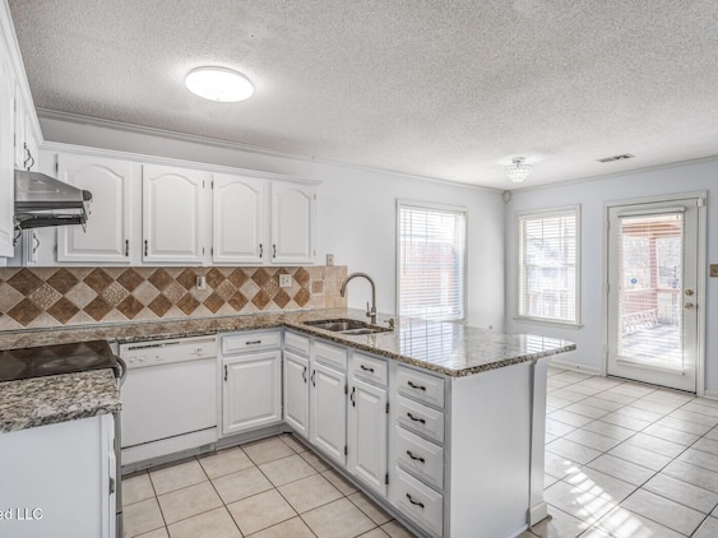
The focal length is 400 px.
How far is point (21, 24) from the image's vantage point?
5.65ft

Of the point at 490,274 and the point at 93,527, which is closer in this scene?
the point at 93,527

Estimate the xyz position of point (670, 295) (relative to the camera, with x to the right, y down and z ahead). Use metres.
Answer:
(3.19, 0.27, 4.32)

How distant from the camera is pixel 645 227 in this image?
4.47m

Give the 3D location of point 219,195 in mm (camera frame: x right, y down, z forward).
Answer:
(-1054, -554, 3010)

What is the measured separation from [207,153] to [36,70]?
1.31 m

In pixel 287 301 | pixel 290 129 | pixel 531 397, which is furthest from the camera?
pixel 287 301

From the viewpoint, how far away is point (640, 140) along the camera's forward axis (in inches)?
136

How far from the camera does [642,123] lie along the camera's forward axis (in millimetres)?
3034

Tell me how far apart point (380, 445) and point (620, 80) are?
2.41m

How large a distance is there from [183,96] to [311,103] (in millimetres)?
807

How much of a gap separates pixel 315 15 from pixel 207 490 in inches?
100

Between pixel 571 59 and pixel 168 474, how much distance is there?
3297 millimetres

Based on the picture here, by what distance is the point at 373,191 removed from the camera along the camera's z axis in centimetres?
436

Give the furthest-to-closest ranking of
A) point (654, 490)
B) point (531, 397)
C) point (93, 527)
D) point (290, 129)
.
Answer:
point (290, 129) → point (654, 490) → point (531, 397) → point (93, 527)

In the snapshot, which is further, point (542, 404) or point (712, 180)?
point (712, 180)

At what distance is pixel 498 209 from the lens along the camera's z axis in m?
5.68

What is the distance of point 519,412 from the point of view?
2013mm

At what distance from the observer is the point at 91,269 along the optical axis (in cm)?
277

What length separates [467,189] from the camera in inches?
209

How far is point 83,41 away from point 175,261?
4.65ft

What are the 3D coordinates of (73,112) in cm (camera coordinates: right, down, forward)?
(-198, -108, 271)

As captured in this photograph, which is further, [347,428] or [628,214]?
[628,214]
